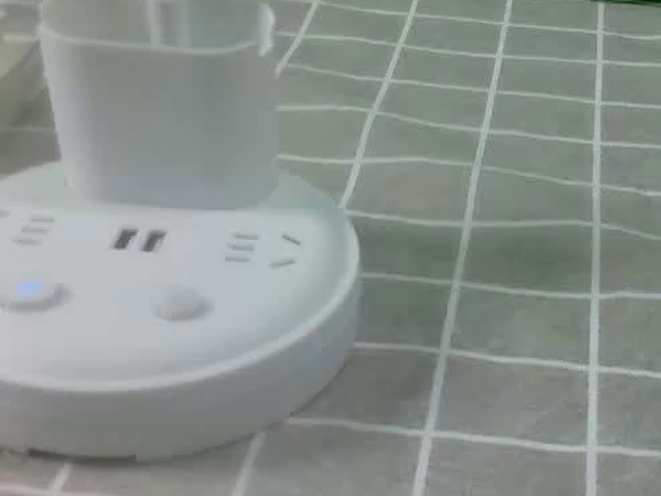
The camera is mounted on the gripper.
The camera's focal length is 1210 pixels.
How far is the point at (621, 31) from where the picture was taken?
Options: 23.3 in | 41.6 in | 74.2 in | 132.4 in
Answer:
23.3 in
Quick one: depth of the point at (519, 386)?
Options: 14.6 in | 8.6 in
Answer:
14.6 in
If I drew a straight line from the point at (134, 465) to the point at (621, 31), how long would it be?
Options: 6.5 in | 3.0 in | 1.4 in | 14.1 in
Answer:
14.1 in
What is the Euclidean distance between the point at (459, 284) and the point at (539, 412)?
Options: 1.8 in | 2.7 in
Answer:
2.7 in
What's the depth to the point at (173, 272)?
Options: 9.1 in | 23.7 in | 14.7 in
Answer:
14.7 in
